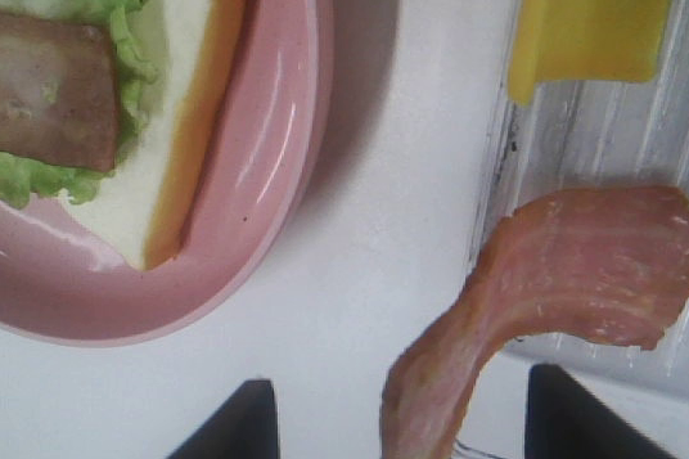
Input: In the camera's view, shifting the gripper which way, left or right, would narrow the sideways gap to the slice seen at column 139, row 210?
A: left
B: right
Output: A: left
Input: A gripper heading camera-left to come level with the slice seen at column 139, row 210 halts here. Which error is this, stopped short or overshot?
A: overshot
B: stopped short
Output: B: stopped short
